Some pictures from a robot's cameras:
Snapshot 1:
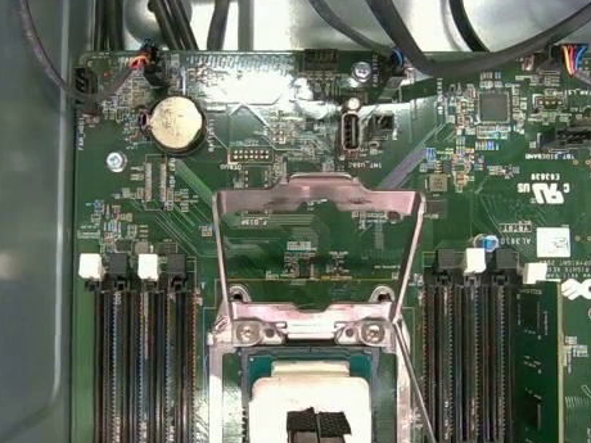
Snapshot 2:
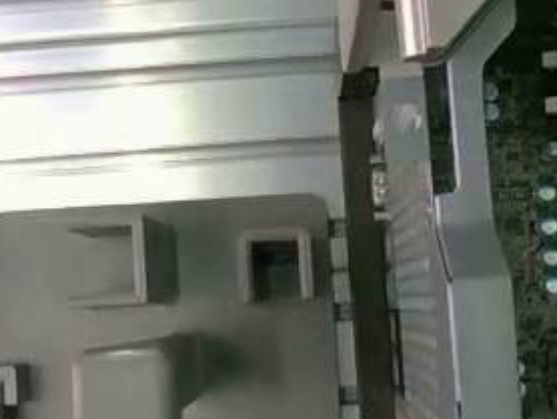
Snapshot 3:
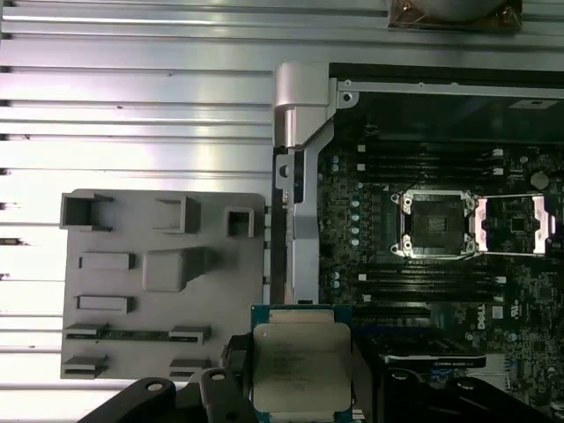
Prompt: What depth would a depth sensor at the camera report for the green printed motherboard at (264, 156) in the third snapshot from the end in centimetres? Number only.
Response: 19.8

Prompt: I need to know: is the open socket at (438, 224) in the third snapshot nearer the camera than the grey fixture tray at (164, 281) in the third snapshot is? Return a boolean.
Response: false

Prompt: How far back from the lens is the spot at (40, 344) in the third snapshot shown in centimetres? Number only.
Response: 38.6

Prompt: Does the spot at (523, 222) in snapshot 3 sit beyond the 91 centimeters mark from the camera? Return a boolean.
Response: false

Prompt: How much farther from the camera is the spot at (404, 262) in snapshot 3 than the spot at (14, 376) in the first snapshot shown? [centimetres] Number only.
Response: 22.2

